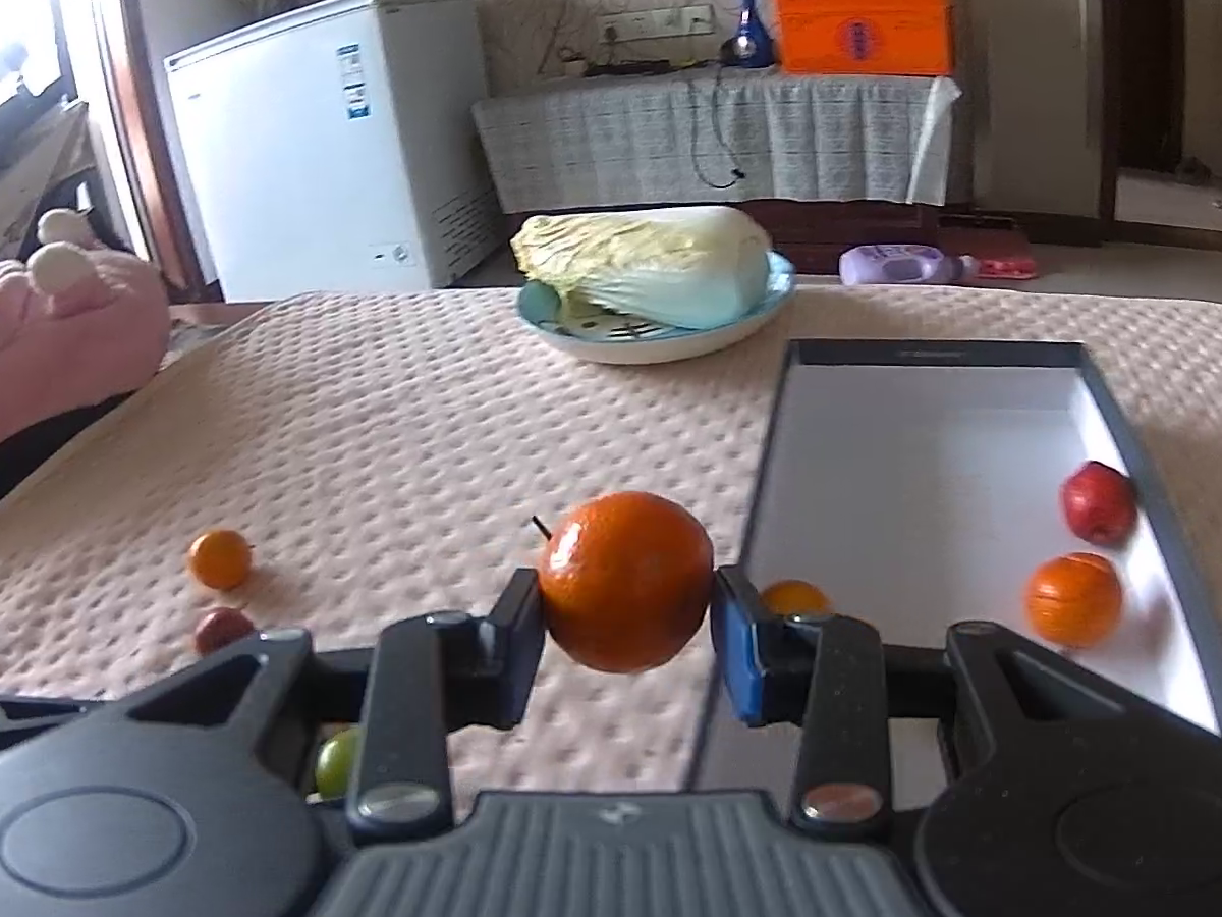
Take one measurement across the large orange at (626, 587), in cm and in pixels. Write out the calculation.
Physical size ≈ 3.3 cm
Edge pixels: (626, 491), (626, 673)
Size in the image = 673 − 491 = 182 px
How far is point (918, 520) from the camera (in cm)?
32.4
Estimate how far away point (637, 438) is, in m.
0.424
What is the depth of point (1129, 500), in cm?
26.9
